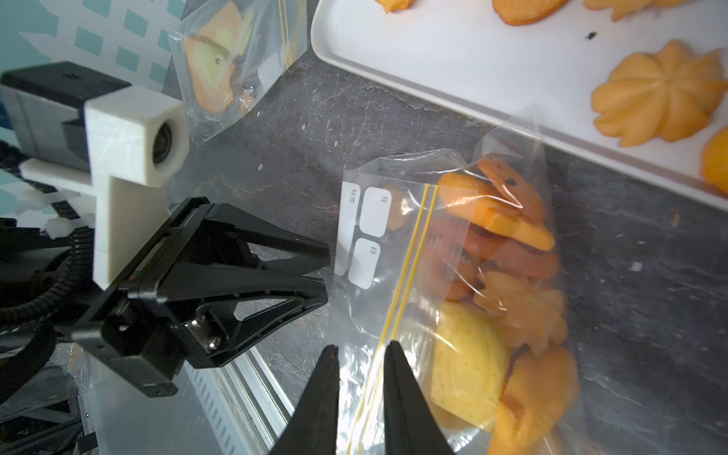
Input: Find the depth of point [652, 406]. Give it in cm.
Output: about 11.8 cm
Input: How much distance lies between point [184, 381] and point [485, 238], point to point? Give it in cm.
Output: about 41.7 cm
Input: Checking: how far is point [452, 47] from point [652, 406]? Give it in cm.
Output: about 21.2 cm
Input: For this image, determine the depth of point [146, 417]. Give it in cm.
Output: about 40.2 cm
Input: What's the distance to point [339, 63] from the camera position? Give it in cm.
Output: about 21.5 cm
